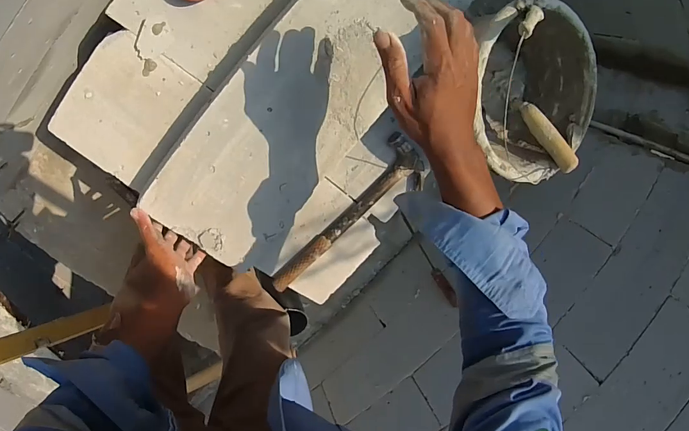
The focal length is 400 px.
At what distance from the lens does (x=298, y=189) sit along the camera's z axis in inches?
22.30

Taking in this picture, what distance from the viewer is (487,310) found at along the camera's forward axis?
343 mm

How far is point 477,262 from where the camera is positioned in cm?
34.2

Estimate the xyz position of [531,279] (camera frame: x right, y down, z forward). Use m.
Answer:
(0.179, 0.061, 0.340)

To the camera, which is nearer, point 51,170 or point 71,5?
point 71,5

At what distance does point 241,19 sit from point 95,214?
764 millimetres

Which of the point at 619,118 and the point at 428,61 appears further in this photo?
the point at 619,118

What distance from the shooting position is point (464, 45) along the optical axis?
330 millimetres

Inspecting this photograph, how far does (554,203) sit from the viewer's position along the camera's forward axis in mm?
1012

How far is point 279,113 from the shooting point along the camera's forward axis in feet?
1.69

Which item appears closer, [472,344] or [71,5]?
[472,344]

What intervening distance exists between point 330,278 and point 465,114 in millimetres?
468

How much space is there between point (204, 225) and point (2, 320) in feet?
3.01

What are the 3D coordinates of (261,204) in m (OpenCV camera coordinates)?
(-0.120, -0.016, 0.561)

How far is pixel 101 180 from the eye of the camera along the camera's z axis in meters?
0.92

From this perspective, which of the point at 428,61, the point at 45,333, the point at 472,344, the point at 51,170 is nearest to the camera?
the point at 428,61

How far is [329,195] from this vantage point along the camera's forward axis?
67.4 cm

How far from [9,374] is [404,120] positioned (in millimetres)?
1432

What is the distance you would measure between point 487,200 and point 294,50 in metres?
0.31

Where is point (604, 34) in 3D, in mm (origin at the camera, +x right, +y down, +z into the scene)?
(885, -552, 978)

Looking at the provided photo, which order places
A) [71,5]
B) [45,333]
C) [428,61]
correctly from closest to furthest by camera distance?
[428,61]
[71,5]
[45,333]

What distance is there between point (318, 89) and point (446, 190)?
247mm

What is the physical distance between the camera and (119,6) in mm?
435
